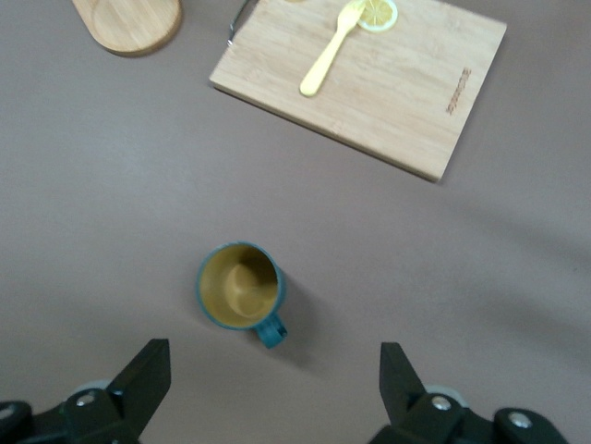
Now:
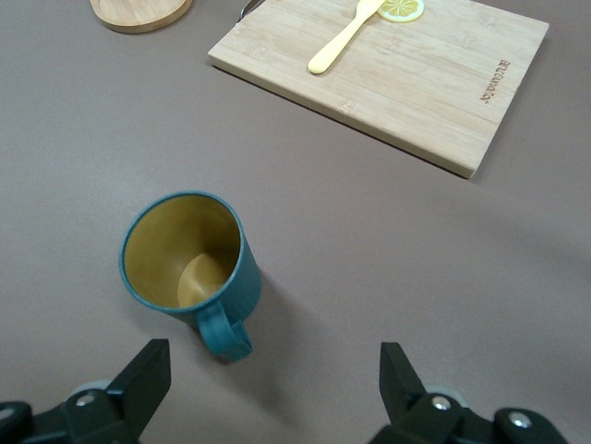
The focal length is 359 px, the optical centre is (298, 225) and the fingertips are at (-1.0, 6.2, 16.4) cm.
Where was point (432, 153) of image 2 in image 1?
[407, 165]
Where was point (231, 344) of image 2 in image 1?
[277, 339]
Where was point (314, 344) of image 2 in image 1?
[329, 322]
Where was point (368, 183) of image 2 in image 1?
[358, 192]
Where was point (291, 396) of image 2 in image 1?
[317, 358]
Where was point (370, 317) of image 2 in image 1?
[369, 299]
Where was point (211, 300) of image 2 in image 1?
[264, 319]
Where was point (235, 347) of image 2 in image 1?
[279, 339]
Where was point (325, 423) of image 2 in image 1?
[343, 373]
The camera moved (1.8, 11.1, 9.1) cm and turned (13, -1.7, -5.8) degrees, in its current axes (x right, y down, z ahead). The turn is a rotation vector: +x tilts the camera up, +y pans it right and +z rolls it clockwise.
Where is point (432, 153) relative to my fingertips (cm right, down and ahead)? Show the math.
Match in image 1: (407, 165)
Lens distortion: small
Without the rotation = (407, 165) rotated by (-13, 1.7, 5.8) degrees = (419, 259)
Shift in y = 259 - 153 = 106 px
Pixels from centre = 259 - 225 = 34 px
Depth = (focal length * move down - pixels from centre * move ahead) / shift = (359 * 11.1 - 34 * 9.1) / 106 = (3984.9 - 309.4) / 106 = 3675.5 / 106 = 34.7 cm
Right of the camera ~ 13.0 cm
Down from the camera ~ -7.1 cm
Offset = (right, down, depth) - fingertips = (13.0, -7.1, 34.7) - (-1.0, 6.2, 16.4) = (14.0, -13.3, 18.3) cm
Would the fingertips close on that exact spot? no
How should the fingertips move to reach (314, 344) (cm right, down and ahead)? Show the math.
Match in image 1: (329, 322)
Lens distortion: small
Without the rotation = (329, 322) rotated by (-13, 1.7, 5.8) degrees = (328, 421)
Shift in y = 421 - 344 = 77 px
Pixels from centre = 421 - 225 = 196 px
Depth = (focal length * move down - pixels from centre * move ahead) / shift = (359 * 11.1 - 196 * 9.1) / 77 = (3984.9 - 1783.6) / 77 = 2201.3 / 77 = 28.6 cm
Right of the camera = (x - centre x) * depth / focal length = (314 - 298) * 28.6 / 359 = 1.3 cm
Down from the camera = (y - centre y) * depth / focal length = (344 - 225) * 28.6 / 359 = 9.5 cm
Offset = (right, down, depth) - fingertips = (1.3, 9.5, 28.6) - (-1.0, 6.2, 16.4) = (2.3, 3.3, 12.2) cm
Would the fingertips close on that exact spot? no
